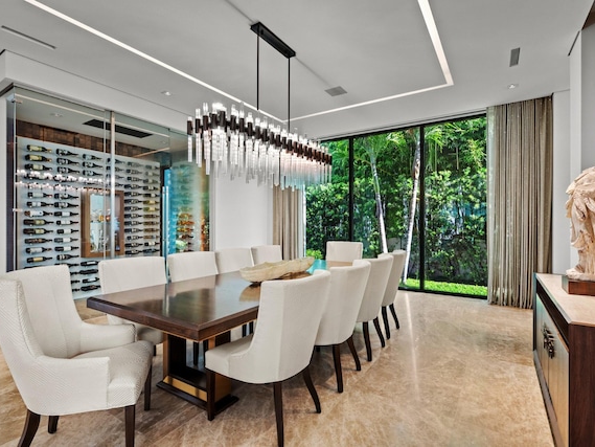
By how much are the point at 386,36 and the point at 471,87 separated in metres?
1.71

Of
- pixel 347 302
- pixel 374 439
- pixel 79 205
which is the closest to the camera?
pixel 374 439

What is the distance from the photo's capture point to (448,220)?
17.5 ft

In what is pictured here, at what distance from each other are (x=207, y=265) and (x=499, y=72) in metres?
3.80

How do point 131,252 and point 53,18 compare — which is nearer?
point 53,18

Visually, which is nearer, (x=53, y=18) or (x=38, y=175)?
(x=53, y=18)

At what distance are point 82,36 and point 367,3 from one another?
8.32ft

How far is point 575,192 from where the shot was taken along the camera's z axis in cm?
196

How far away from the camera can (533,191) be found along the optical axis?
440 cm

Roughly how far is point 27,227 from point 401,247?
525 cm

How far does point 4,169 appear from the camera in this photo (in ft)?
12.3

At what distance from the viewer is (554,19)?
104 inches

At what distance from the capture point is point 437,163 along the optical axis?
5403 millimetres

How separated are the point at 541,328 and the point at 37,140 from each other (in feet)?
17.9

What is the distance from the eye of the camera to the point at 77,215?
14.0 ft

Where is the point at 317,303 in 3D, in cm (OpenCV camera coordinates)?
(11, 44, 185)

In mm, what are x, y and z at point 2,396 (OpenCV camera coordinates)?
(-2033, 1191, 2338)

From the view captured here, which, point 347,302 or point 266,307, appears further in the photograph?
point 347,302

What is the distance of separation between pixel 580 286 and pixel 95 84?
5.11 metres

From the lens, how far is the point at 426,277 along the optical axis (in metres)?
5.50

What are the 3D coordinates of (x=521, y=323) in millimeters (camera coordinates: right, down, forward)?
(2643, 1185, 3828)

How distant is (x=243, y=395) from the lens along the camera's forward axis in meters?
2.32

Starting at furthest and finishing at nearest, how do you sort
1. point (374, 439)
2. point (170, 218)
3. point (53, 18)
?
1. point (170, 218)
2. point (53, 18)
3. point (374, 439)
